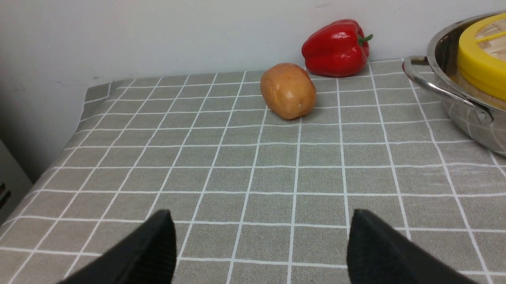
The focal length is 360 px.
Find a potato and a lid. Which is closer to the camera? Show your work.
Potato: at (287, 86), depth ≈ 39.0 cm
Lid: at (482, 42), depth ≈ 33.7 cm
Compare the depths: 33.7 < 39.0
Closer: lid
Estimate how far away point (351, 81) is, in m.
0.46
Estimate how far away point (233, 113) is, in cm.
43.7
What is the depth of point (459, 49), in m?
0.34
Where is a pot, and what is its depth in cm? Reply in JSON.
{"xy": [476, 115], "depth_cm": 30.6}
